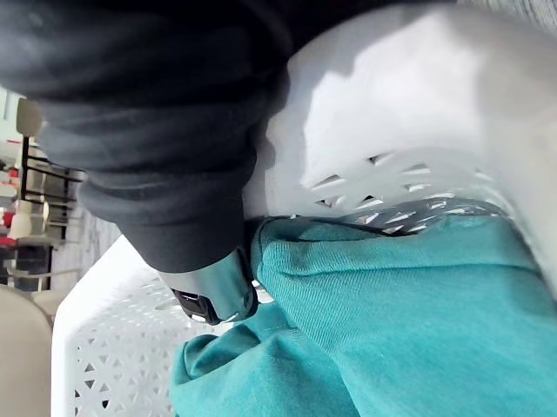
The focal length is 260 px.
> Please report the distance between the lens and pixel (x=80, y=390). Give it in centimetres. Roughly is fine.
15
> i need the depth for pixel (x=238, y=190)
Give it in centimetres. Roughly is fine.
6
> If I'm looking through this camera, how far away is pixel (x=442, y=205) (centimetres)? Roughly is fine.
8
